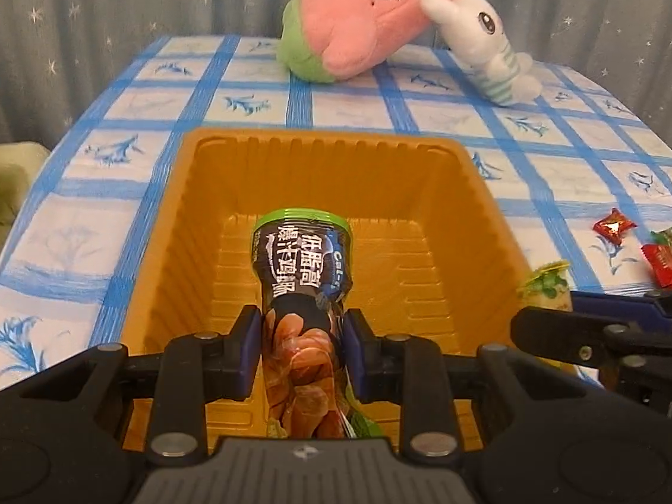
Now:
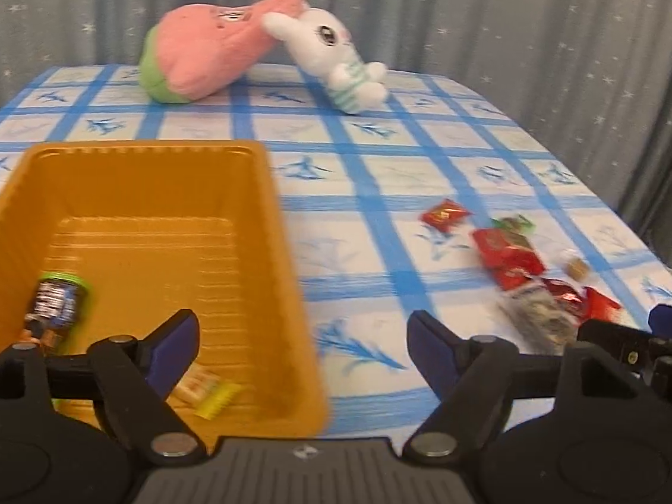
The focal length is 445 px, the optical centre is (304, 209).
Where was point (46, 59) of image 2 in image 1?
[154, 27]
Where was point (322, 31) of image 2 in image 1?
[483, 18]
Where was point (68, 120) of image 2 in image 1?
[201, 96]
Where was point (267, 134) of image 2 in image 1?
[427, 123]
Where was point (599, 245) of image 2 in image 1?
out of view
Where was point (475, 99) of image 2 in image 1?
[604, 95]
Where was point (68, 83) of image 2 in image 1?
[187, 54]
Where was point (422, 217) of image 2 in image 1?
[594, 227]
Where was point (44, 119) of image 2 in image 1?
[170, 94]
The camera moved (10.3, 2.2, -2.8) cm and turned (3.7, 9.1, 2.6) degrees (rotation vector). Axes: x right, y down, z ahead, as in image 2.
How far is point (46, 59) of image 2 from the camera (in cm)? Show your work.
Same point in image 1: (154, 27)
Lens distortion: too large to triangulate
Estimated depth: about 72.9 cm
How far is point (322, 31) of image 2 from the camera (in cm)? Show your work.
Same point in image 1: (483, 18)
Lens distortion: too large to triangulate
Estimated depth: about 54.1 cm
